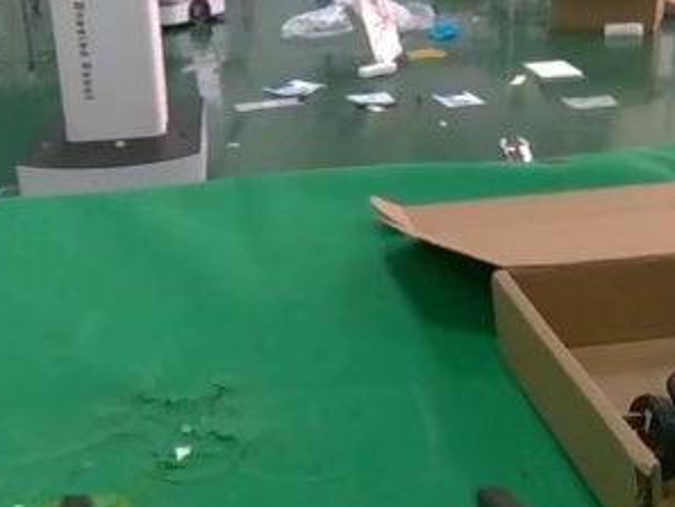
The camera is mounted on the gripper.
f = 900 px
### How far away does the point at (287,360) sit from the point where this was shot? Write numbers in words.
fifty-four centimetres

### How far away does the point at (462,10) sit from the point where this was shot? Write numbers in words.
four hundred eighty centimetres

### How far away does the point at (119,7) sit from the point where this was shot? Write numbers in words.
two hundred fourteen centimetres

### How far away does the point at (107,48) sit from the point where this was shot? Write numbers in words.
two hundred eighteen centimetres

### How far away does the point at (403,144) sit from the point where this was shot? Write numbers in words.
three hundred eight centimetres

